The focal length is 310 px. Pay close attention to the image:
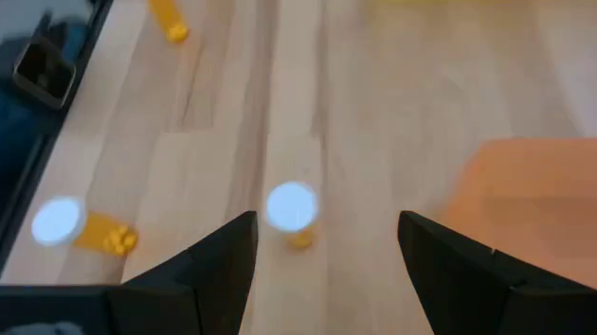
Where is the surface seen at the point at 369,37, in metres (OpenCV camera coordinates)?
(0.065, -0.119, 0.281)

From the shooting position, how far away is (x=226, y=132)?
9.93 inches

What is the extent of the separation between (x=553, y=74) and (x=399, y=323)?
0.235 m

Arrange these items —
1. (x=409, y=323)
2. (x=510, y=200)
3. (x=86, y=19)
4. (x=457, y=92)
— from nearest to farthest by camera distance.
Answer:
1. (x=409, y=323)
2. (x=510, y=200)
3. (x=457, y=92)
4. (x=86, y=19)

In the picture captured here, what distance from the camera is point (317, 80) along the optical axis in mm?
266

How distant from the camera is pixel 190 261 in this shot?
68 mm

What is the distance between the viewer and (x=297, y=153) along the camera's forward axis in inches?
9.40

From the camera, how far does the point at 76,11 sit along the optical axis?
1.036 ft

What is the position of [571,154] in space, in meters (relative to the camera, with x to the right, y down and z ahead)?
(0.149, -0.007, 0.166)

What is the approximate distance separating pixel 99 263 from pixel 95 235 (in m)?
0.048

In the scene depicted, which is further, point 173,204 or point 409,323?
point 173,204

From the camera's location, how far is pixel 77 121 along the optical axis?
0.270 m

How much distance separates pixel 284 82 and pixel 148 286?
23.2 centimetres

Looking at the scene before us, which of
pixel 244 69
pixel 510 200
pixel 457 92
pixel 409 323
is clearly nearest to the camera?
pixel 409 323

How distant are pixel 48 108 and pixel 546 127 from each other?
1.315 ft

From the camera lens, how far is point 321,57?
0.276 m

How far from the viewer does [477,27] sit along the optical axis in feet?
0.904

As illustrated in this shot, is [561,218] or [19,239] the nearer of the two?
[561,218]

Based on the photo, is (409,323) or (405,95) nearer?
(409,323)

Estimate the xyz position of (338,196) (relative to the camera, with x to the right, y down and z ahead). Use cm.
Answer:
(2.9, 2.1, 22.2)

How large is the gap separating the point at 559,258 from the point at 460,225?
6.1 centimetres

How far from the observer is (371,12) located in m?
0.293

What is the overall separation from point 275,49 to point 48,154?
21.6 centimetres
